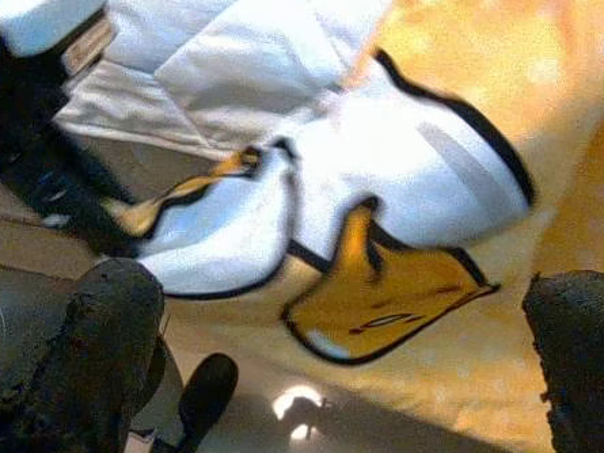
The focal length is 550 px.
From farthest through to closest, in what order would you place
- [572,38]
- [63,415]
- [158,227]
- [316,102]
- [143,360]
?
[316,102]
[158,227]
[572,38]
[143,360]
[63,415]

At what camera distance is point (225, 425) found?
75.0 cm

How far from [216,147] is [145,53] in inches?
2.92

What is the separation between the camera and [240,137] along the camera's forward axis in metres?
0.361

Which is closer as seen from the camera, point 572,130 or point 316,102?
point 572,130

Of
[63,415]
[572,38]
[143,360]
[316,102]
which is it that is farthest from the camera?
[316,102]

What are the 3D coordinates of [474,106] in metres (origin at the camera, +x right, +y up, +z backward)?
(0.070, 0.049, -0.222)

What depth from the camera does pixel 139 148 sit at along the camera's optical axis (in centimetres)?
41.4

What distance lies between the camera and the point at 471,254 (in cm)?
25.7

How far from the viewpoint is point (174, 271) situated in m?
0.251

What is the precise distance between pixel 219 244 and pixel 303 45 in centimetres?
13.0

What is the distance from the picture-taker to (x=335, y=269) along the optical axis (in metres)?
0.242

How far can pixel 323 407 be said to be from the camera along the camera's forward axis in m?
0.733

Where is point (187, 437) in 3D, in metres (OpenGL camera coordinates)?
(-0.152, -0.280, -0.716)

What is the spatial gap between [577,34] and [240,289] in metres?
0.172

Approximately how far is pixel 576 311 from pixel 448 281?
0.185 meters

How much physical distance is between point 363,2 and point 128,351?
0.257m

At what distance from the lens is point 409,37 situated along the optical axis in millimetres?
261

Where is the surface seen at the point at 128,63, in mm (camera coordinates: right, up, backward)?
(-112, 105, -353)

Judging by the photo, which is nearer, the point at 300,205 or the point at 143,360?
the point at 143,360

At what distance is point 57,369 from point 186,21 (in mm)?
296

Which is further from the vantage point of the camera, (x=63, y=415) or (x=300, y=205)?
(x=300, y=205)

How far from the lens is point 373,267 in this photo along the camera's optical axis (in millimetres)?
246
